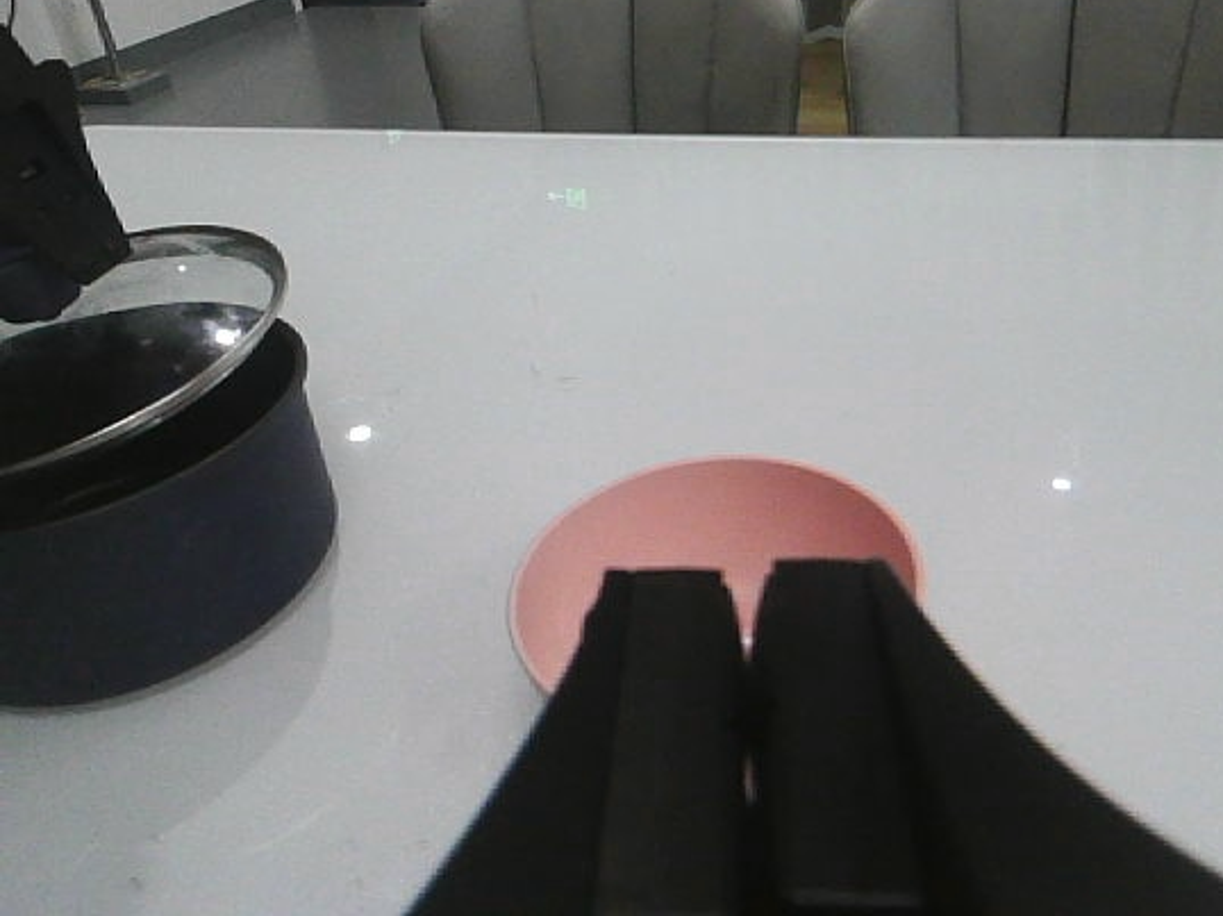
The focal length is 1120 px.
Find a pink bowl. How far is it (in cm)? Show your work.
Location: (735, 517)
Endpoints: (509, 600), (890, 512)
Size in the image = sqrt((890 - 509)^2 + (600 - 512)^2) = 391 px
Actual size: about 13.7 cm
Depth = focal length * actual size / size in the image = 1120 * 13.7 / 391 = 39.2 cm
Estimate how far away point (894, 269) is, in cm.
69.3
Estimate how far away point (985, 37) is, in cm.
123.7
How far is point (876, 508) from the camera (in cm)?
40.5
